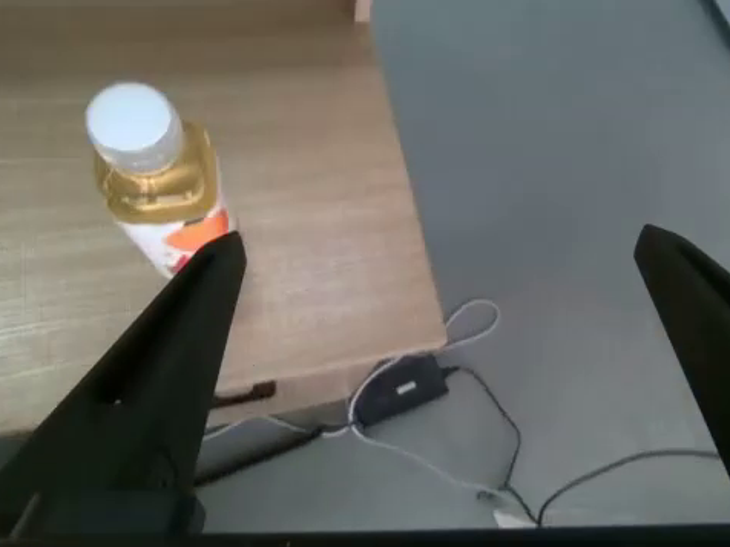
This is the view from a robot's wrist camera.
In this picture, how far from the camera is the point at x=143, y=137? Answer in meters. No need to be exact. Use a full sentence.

Measured from the camera, the point at x=143, y=137 is 0.25 meters away.

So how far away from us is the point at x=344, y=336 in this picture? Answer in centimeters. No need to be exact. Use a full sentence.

Measured from the camera, the point at x=344, y=336 is 41 centimeters away.

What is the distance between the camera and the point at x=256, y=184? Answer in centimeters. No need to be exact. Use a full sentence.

The range from the camera to the point at x=256, y=184 is 44 centimeters.

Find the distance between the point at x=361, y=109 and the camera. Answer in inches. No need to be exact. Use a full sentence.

The point at x=361, y=109 lies at roughly 19 inches from the camera.

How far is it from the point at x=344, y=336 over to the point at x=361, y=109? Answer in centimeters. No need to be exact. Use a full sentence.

The segment joining the point at x=344, y=336 and the point at x=361, y=109 has a length of 22 centimeters.

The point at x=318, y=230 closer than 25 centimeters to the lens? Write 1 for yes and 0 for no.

0

